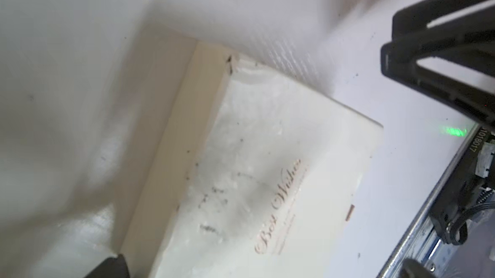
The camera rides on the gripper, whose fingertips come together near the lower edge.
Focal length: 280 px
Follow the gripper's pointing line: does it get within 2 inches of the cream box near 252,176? yes
